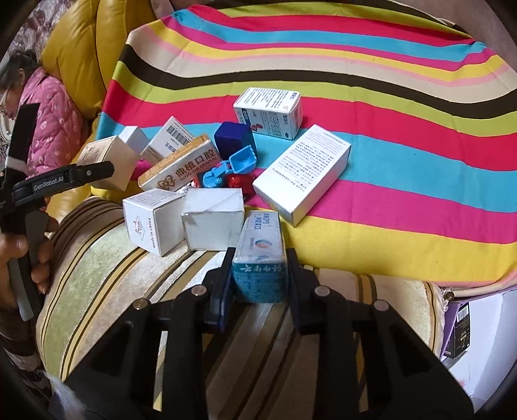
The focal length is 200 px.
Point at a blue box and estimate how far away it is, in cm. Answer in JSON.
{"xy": [260, 258], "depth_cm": 8.6}
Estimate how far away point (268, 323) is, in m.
0.092
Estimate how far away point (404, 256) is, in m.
0.134
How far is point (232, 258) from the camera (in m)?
0.100
